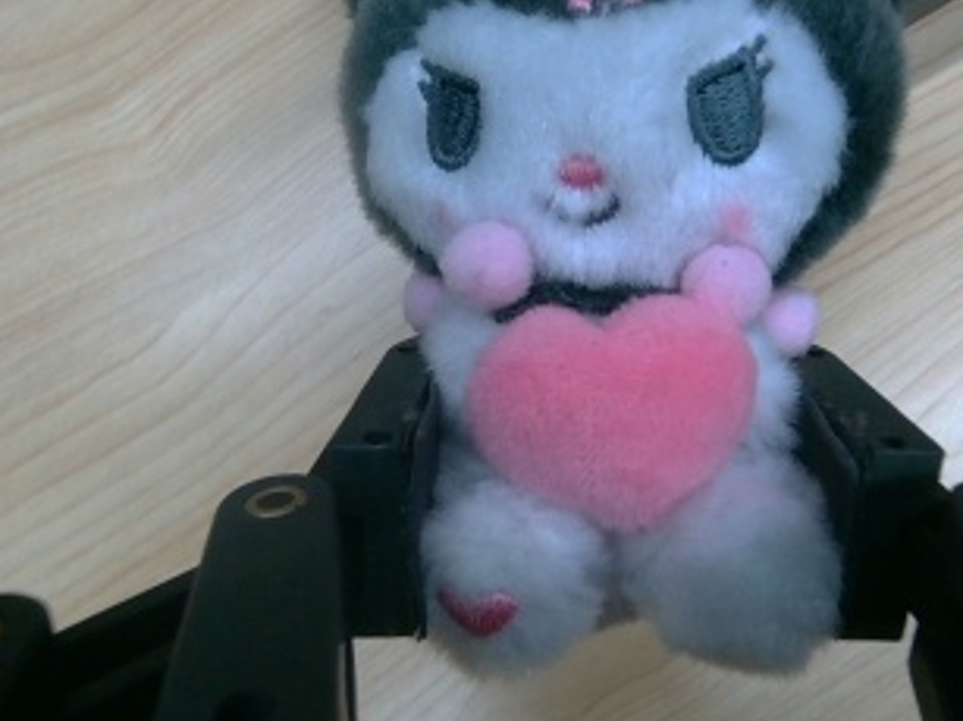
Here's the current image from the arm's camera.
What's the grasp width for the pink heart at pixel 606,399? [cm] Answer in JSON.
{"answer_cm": 2.5}
